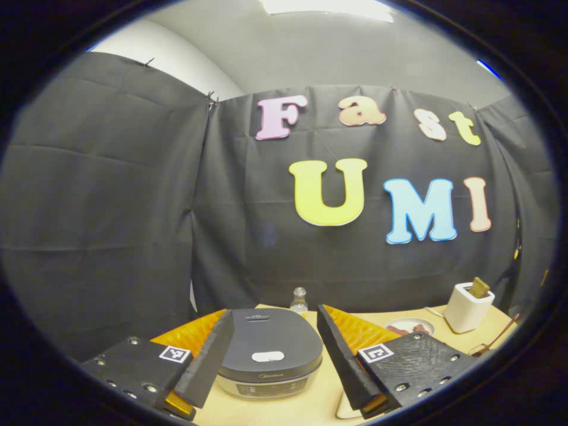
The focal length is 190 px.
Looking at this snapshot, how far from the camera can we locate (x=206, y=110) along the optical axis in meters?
1.106

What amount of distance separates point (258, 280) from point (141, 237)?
0.612m

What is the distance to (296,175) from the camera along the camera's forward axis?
869mm

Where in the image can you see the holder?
[468, 307]

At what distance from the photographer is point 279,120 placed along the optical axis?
0.959m

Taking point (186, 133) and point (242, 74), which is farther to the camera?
point (242, 74)

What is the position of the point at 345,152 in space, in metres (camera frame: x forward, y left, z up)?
(0.820, -0.291, 0.322)

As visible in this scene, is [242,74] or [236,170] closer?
[236,170]

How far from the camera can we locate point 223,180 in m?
0.969

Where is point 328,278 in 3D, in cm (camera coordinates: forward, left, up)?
(78.7, -20.3, -33.6)

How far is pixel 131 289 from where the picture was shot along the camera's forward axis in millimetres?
549

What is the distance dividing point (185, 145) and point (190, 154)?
0.073m

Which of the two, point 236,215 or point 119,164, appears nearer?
point 119,164

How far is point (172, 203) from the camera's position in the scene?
0.853 metres

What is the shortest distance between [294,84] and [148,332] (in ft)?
11.277

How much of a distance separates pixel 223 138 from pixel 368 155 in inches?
32.81

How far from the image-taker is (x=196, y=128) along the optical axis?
1.016 metres

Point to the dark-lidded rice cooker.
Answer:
(270, 349)

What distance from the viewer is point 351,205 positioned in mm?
765
